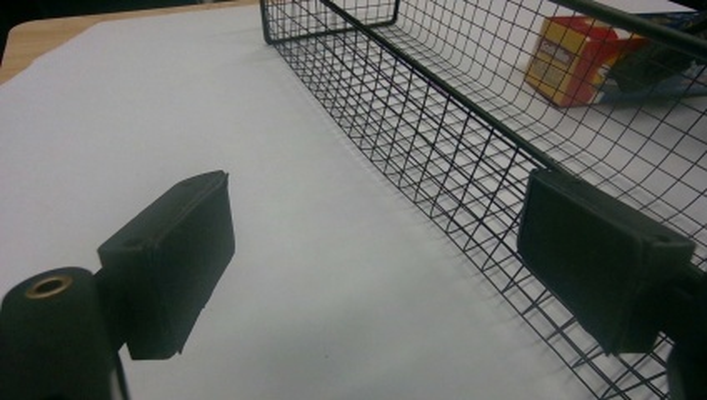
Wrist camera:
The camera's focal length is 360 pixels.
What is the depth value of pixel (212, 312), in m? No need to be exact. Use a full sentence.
Pixel (212, 312) sits 0.16 m from the camera.
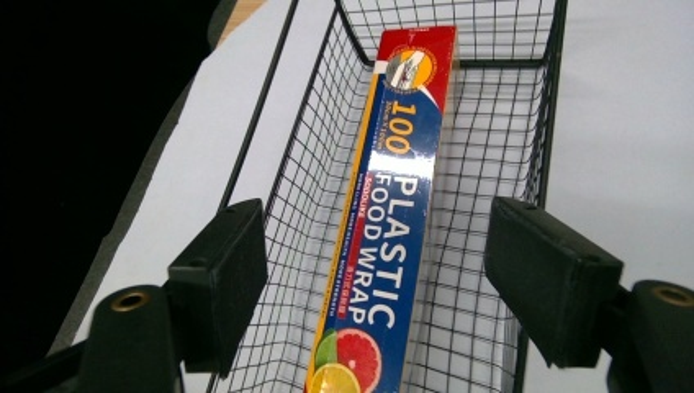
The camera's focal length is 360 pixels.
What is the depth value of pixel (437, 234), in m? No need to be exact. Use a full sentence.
Pixel (437, 234) sits 0.25 m from the camera.
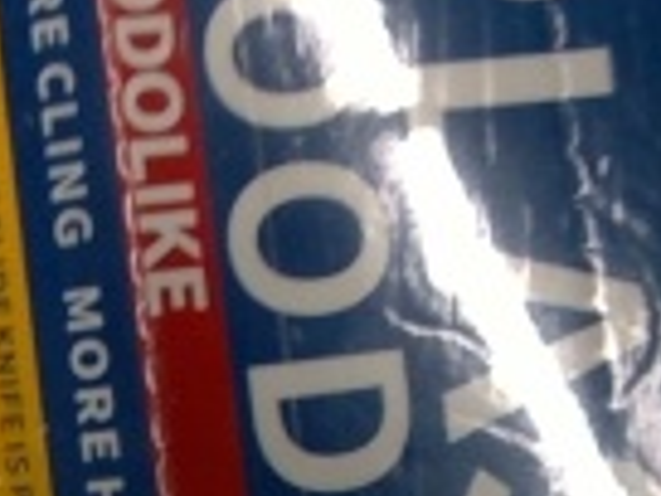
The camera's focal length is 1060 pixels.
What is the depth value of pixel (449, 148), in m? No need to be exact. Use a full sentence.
Pixel (449, 148) sits 0.07 m from the camera.
